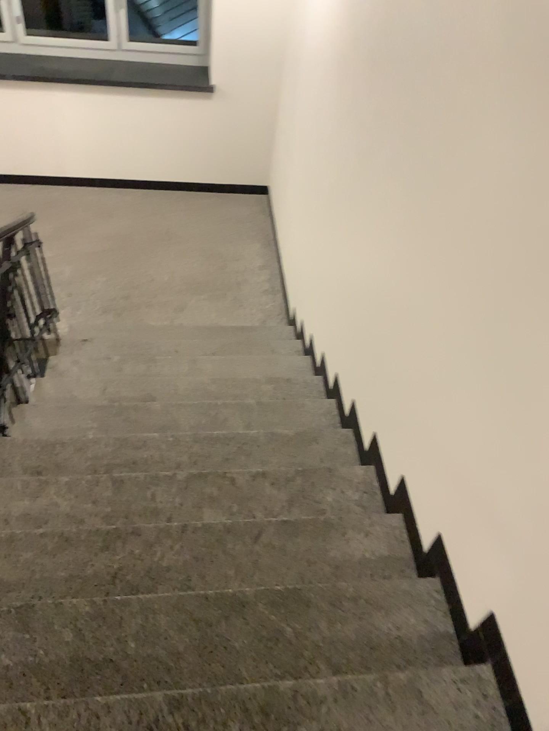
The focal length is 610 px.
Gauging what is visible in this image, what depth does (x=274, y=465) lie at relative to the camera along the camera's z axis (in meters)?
2.59

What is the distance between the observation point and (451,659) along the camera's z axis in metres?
1.68

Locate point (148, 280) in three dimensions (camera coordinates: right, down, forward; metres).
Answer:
(-0.99, -0.62, 4.86)

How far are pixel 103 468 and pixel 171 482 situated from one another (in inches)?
11.8

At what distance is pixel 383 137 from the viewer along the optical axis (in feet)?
7.80

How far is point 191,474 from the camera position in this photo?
2486 mm

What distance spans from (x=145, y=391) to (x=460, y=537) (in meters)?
1.93

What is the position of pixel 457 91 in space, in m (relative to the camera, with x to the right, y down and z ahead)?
(0.52, -0.76, 1.74)

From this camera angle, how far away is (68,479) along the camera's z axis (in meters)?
2.40

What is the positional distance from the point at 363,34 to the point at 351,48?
7.5 inches

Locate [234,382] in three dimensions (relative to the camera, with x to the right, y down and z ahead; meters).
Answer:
(-0.21, 0.14, 3.34)

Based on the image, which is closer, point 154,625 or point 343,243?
point 154,625

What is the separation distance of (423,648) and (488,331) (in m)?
0.90

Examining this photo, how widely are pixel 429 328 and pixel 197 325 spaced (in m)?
2.51

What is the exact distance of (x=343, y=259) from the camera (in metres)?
2.96

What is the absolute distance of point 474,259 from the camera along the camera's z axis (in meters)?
1.64

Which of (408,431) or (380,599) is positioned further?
(408,431)

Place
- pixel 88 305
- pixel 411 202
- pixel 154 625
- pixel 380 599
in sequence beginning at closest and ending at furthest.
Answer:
pixel 154 625 < pixel 380 599 < pixel 411 202 < pixel 88 305

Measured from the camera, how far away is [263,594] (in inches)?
72.2

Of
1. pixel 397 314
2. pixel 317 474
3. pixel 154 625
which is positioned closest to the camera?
pixel 154 625

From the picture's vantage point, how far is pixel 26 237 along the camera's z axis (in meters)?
3.65

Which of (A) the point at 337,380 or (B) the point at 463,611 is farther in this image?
(A) the point at 337,380

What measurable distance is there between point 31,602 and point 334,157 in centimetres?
243
